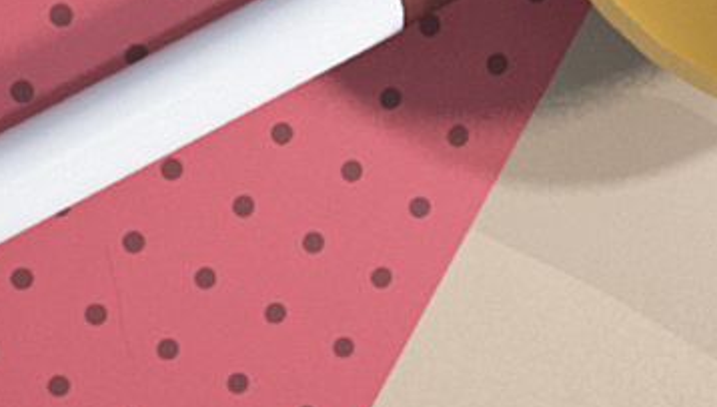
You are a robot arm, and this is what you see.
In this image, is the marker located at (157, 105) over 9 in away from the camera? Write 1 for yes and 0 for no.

0

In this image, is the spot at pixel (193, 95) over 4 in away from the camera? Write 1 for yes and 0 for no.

1

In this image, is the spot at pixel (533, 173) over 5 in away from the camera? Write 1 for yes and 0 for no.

1

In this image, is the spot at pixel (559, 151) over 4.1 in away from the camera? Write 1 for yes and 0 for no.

1

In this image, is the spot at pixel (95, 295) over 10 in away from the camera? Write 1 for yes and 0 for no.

0

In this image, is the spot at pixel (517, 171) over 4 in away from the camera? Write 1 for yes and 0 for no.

1

